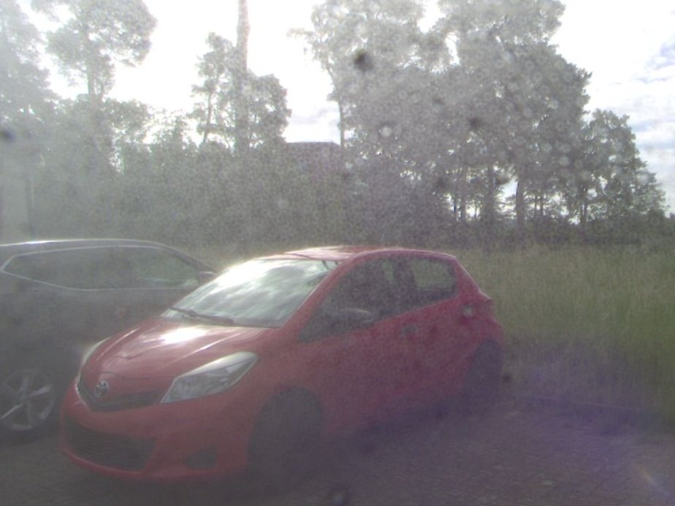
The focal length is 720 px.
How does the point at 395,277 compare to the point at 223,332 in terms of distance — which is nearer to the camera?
the point at 223,332

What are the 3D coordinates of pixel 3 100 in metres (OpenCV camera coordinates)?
(-29.99, -13.44, 70.61)

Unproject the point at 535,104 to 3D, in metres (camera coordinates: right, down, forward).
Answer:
(15.19, -10.88, 53.10)

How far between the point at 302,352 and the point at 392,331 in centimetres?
94

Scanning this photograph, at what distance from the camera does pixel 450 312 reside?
6.06 m

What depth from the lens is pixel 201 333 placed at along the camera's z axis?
489 centimetres

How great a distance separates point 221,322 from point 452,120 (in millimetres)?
51866

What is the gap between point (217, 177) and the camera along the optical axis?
2946 inches

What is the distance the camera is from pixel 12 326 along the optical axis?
6049 mm

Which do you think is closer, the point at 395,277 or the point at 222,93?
the point at 395,277

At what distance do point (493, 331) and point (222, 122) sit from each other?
227 ft

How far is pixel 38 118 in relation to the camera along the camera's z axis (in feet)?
244

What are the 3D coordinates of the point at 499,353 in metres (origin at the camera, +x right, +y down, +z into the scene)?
(1.56, 0.93, 6.76)

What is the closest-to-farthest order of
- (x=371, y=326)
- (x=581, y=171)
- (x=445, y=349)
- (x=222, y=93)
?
1. (x=371, y=326)
2. (x=445, y=349)
3. (x=581, y=171)
4. (x=222, y=93)

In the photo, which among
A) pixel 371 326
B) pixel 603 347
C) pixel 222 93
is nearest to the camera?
pixel 371 326

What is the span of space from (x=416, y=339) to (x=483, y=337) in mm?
1052

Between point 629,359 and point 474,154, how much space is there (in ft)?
182

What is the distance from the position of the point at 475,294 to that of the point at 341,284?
1.82 metres

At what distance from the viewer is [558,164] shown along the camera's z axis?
4755 cm

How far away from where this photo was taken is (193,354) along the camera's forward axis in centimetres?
458

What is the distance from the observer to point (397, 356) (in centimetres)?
542

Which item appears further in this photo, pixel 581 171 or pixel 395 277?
pixel 581 171

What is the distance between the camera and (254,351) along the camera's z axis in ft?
14.9
